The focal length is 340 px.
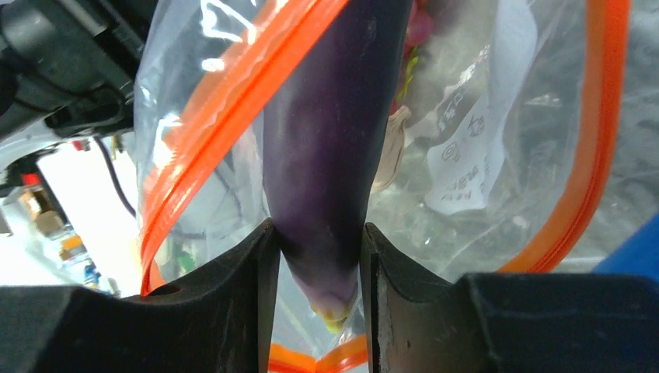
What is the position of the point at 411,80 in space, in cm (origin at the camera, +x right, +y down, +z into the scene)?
(4.8, -6.6, 21.4)

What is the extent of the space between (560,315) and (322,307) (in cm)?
12.6

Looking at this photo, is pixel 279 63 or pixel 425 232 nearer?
pixel 279 63

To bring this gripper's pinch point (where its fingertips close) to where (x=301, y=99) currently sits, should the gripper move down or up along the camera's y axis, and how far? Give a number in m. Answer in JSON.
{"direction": "up", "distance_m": 0.042}

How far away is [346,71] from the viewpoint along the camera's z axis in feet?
0.281

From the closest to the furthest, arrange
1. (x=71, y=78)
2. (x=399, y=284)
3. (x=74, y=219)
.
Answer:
(x=399, y=284) → (x=71, y=78) → (x=74, y=219)

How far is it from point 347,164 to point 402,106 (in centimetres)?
13.7

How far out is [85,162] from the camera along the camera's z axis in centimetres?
228.1

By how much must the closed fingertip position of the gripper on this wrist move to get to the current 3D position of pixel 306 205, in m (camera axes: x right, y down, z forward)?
(-0.004, -0.012, -0.038)

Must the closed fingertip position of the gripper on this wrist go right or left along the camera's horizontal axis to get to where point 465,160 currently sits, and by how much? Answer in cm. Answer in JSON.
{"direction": "right", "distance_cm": 8.6}

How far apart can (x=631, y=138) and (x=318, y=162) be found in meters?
0.145

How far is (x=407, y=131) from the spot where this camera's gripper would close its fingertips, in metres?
0.113

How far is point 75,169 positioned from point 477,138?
2.788 metres

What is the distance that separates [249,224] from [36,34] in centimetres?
30.2

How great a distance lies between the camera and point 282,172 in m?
0.107

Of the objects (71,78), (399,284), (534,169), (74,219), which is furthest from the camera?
(74,219)

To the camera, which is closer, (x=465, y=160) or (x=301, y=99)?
(x=301, y=99)

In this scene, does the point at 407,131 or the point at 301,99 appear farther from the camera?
the point at 407,131

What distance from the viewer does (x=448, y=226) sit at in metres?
0.238

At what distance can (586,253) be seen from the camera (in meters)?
0.180

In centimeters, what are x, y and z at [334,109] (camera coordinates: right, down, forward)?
(0.0, -2.1, 9.2)

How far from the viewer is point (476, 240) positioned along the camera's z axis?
22.5 cm

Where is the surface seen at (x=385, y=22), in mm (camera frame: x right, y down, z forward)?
(12, -40, 82)

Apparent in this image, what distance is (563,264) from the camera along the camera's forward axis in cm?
19.1

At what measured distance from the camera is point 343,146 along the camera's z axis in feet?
0.328

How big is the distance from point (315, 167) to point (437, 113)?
0.438 ft

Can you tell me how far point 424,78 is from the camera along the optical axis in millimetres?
207
